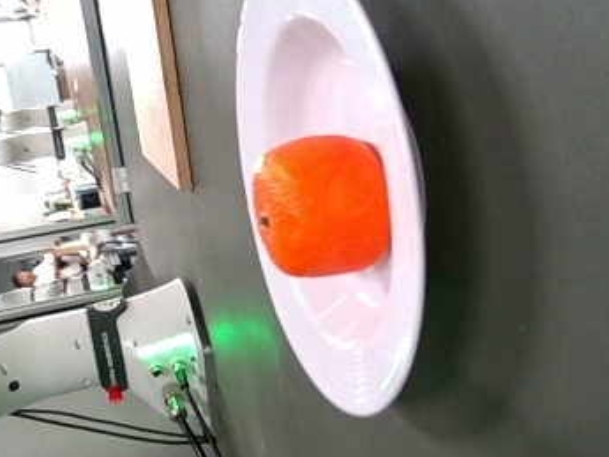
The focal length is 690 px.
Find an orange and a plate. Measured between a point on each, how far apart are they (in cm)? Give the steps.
Orange: at (322, 214), depth ≈ 29.1 cm
Plate: at (315, 73), depth ≈ 35.4 cm
Difference in the image plane ≈ 7.7 cm
Depth difference = 35.4 − 29.1 = 6.3 cm
Distance = √(difference in the image plane² + depth difference²) = √(7.7² + 6.3²) = 9.9 cm
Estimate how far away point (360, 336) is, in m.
0.329
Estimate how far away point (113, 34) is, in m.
1.249
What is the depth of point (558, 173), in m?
0.208
